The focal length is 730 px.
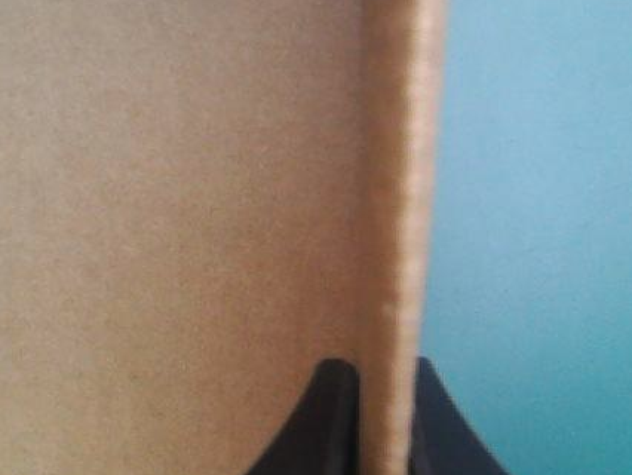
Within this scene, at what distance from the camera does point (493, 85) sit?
22.8 centimetres

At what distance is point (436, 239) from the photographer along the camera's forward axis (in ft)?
0.76

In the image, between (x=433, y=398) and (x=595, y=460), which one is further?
(x=595, y=460)

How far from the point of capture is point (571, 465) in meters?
0.24

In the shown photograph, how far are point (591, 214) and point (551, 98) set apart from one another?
0.130 feet

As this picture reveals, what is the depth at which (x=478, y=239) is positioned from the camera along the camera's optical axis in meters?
0.23

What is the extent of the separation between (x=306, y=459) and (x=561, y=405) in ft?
0.56

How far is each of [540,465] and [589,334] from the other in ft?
0.15

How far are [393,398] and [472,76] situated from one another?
0.15 m

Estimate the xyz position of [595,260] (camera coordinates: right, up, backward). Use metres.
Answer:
(0.091, -0.008, -0.234)

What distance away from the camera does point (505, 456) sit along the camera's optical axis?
0.783ft

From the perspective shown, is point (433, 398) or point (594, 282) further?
point (594, 282)

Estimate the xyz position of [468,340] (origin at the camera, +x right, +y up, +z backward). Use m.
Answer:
(0.049, -0.033, -0.233)

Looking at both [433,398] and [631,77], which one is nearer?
[433,398]

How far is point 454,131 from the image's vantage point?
0.23 meters

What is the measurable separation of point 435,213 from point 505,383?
6.0cm

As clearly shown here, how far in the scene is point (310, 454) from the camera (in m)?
0.09

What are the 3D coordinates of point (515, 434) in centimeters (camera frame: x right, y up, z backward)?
(6.5, -6.4, -23.8)

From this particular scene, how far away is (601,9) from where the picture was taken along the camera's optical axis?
22.9cm

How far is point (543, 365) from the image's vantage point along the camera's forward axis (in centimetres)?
23.5
